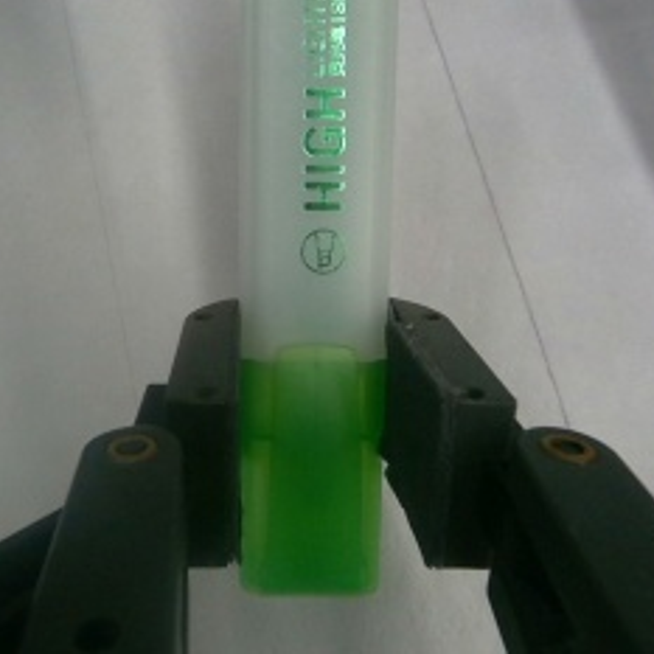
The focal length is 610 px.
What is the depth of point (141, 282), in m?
0.144
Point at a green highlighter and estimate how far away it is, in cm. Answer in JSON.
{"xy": [318, 105], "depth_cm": 7.9}
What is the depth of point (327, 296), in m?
0.081
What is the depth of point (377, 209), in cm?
8.1
